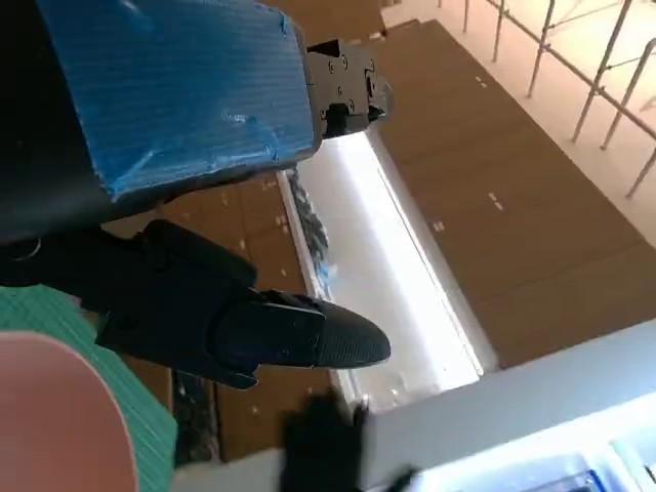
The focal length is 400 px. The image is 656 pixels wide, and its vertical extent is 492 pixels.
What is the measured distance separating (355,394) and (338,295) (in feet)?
1.80

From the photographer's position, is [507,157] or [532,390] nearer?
[532,390]

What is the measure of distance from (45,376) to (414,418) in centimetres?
83.8

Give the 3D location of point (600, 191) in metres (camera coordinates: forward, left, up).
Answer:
(1.900, -1.305, 0.275)

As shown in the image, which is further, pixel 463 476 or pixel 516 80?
pixel 516 80

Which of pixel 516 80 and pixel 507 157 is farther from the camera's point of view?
pixel 516 80

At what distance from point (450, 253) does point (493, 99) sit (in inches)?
44.79

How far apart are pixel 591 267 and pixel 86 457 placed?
1.92 metres

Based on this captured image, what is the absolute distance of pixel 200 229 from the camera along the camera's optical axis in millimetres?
2442

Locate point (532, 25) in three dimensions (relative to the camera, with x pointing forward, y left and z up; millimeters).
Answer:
(3083, -1595, 1734)

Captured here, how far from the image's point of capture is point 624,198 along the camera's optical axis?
7.379ft

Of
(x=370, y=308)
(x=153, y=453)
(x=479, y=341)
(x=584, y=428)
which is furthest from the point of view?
(x=370, y=308)

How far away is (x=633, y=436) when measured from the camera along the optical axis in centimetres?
90.7

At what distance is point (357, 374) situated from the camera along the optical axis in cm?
195.5

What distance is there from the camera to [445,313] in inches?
76.58

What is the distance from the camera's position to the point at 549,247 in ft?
5.92

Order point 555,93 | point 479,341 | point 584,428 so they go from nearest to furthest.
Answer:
point 584,428, point 479,341, point 555,93

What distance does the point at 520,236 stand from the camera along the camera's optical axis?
6.159 ft

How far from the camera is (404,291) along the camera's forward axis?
2.14 meters

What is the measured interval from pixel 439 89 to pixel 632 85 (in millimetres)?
1144

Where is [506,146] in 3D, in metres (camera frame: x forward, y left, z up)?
(2.204, -0.993, 0.566)

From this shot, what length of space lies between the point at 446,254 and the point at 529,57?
2.08m

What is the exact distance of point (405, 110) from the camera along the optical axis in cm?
257.9
